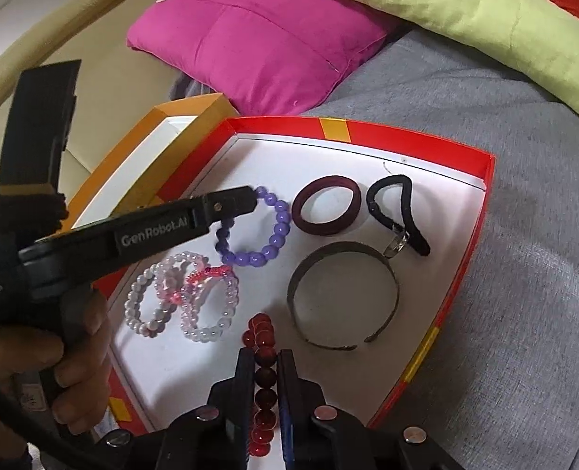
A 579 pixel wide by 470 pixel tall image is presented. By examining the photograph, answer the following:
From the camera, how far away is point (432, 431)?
0.336 feet

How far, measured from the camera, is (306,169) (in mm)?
242

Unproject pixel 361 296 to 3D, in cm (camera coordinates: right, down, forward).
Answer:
(4.1, 3.4, 15.7)

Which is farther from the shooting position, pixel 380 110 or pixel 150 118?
pixel 150 118

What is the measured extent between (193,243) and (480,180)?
23.4 cm

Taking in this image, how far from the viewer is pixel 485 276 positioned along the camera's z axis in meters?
0.139

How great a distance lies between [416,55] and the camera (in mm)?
298

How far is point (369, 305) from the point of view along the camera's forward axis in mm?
152

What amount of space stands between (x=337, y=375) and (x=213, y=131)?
0.902 ft

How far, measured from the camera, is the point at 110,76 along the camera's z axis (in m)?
0.407

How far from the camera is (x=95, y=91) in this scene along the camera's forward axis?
396 mm

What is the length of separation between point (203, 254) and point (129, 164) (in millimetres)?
240

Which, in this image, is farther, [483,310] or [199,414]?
[483,310]

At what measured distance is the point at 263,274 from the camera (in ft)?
0.642

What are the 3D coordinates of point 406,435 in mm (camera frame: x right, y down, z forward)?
(33, 51, 58)

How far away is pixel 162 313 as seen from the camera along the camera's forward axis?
0.207 meters

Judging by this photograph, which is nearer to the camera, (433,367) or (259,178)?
(433,367)

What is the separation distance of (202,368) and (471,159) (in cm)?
22.8

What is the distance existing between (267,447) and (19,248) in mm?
133

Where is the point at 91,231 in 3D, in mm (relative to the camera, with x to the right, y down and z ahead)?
(-73, -4, 90)

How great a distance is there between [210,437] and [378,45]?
44.7cm

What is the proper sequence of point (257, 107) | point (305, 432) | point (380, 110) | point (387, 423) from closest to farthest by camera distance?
point (305, 432), point (387, 423), point (380, 110), point (257, 107)

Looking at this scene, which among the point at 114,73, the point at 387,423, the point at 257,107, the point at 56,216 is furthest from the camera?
the point at 114,73
